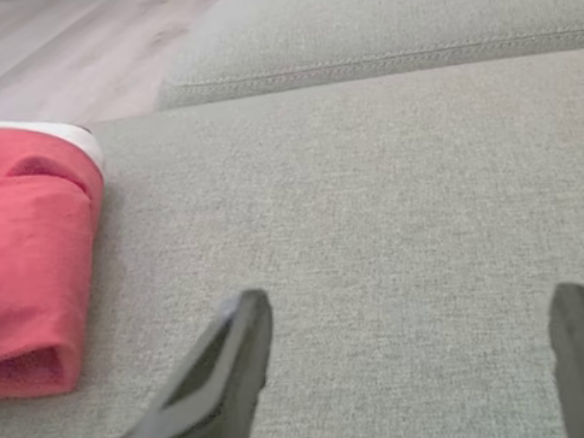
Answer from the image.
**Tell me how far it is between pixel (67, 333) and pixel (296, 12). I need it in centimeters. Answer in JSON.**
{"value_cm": 51.2}

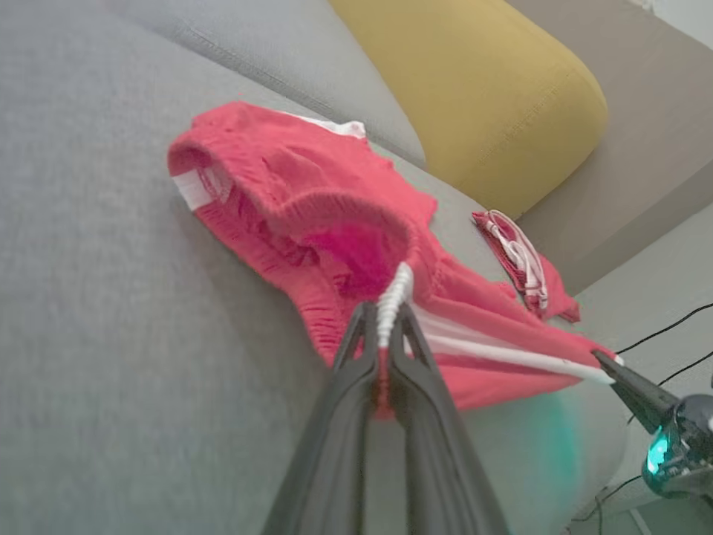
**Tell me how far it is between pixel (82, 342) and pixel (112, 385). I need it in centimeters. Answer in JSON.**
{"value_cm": 1.9}

